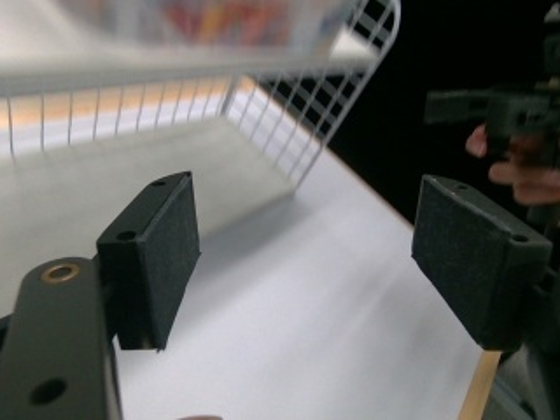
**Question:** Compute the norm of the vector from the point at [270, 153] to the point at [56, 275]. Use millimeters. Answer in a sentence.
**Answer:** Between the point at [270, 153] and the point at [56, 275], the distance is 466mm.

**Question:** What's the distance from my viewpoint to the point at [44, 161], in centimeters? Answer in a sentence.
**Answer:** Along the camera's viewing axis, the point at [44, 161] is 35.6cm out.

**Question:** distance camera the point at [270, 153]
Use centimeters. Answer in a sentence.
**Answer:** From the viewpoint of this photo, the point at [270, 153] is 52.8cm away.

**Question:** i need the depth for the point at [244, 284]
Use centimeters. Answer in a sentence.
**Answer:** From the lens, the point at [244, 284] is about 37.1cm away.

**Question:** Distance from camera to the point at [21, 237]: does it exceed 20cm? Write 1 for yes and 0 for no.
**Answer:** 1

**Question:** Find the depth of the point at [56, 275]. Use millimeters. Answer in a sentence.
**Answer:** The estimated depth of the point at [56, 275] from the camera is 73mm.

